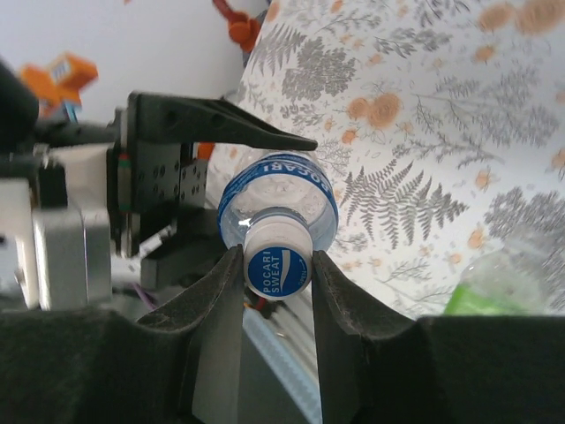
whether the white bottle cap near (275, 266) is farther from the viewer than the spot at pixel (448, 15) no
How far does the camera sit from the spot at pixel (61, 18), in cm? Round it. 55 centimeters
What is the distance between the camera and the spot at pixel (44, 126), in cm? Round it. 21 centimeters
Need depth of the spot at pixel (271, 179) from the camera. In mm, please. 173 millimeters
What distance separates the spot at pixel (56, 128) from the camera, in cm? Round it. 21 centimeters
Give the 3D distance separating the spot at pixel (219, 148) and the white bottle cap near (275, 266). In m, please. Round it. 0.61 meters
